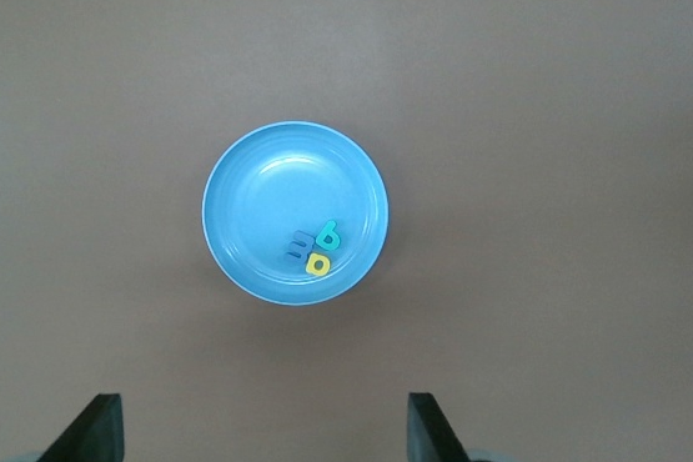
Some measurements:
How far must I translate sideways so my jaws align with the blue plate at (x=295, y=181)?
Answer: Right by 0.7 cm.
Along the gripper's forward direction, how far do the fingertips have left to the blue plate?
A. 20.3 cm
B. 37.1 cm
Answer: B
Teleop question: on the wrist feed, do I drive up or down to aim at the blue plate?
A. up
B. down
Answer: A
